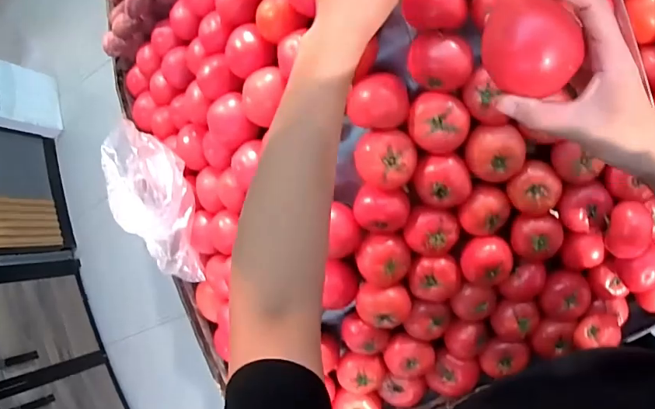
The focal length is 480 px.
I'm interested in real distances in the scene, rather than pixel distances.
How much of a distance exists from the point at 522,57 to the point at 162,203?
51.8 cm

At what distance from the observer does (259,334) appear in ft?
1.21

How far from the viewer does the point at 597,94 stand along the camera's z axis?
10.38 inches

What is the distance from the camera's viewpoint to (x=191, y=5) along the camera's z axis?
2.094 feet

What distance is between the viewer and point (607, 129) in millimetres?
270

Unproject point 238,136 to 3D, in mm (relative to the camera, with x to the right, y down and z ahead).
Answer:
(-116, -85, 603)

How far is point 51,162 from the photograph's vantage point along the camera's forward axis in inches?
76.63

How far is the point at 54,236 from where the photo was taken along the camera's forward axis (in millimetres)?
1859

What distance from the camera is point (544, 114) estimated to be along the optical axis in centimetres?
27.9

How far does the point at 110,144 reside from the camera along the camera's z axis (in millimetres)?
745

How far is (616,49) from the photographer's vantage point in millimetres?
249

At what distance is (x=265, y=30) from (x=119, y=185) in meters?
0.37

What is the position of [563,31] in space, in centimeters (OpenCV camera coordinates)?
(14.5, -10.9, 25.8)

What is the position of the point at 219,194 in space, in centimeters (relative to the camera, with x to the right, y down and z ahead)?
(-15.8, -1.3, 68.0)

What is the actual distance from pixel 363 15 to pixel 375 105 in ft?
0.42
